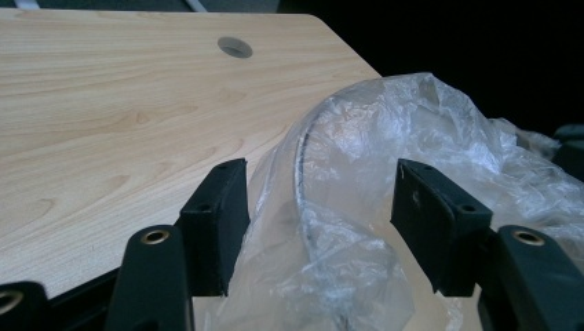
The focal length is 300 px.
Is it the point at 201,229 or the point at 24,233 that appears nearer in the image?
the point at 201,229

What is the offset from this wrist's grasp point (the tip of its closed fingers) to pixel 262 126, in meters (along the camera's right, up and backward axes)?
(-0.044, 0.053, -0.230)

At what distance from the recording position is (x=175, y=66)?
1.145 ft

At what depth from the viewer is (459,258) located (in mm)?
73

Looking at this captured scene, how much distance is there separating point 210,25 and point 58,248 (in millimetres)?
351

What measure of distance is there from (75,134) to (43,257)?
106 millimetres

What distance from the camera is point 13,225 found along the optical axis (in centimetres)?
19.4

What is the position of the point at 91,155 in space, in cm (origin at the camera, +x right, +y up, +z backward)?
(-16.5, 0.9, -24.3)

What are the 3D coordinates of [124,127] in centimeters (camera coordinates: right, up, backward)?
(-15.3, 3.5, -27.2)

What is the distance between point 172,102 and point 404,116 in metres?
0.244

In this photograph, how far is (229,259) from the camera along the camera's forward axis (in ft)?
0.269

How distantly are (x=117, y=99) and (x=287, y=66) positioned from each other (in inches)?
9.38

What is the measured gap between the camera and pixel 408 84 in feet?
0.526

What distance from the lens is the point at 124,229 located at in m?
0.218

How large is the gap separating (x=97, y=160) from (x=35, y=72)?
0.374ft

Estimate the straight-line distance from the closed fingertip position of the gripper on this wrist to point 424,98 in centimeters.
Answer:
8.9

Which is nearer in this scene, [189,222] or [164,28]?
[189,222]

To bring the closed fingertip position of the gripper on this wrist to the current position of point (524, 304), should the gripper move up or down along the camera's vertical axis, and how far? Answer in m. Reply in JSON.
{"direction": "down", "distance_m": 0.016}

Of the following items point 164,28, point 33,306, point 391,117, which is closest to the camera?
point 33,306

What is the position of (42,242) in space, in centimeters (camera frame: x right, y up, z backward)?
(-16.4, -5.0, -19.4)

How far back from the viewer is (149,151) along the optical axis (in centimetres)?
26.7

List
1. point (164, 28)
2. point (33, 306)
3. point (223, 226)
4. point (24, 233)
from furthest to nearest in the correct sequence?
point (164, 28)
point (24, 233)
point (223, 226)
point (33, 306)

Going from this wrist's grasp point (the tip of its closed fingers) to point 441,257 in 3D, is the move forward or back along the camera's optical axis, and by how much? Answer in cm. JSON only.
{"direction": "back", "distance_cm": 3.8}

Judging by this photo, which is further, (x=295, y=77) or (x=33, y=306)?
(x=295, y=77)

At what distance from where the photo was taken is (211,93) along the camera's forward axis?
0.345m

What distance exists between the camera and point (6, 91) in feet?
0.817

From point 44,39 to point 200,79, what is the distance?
152mm
